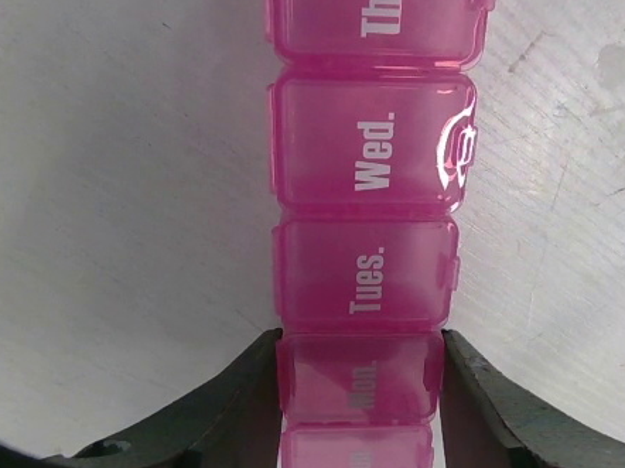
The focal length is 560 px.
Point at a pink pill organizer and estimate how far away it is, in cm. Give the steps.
Pixel: (368, 143)
Edges: (272, 142), (474, 146)
Size in the image = sqrt((474 - 272)**2 + (146 - 142)**2) = 202 px
True size ~ 4.0 cm
Depth = focal length * true size / size in the image = 560 * 4.0 / 202 = 11.1 cm
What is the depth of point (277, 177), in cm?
11.1
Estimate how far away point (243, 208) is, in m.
0.135
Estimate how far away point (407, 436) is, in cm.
14.2
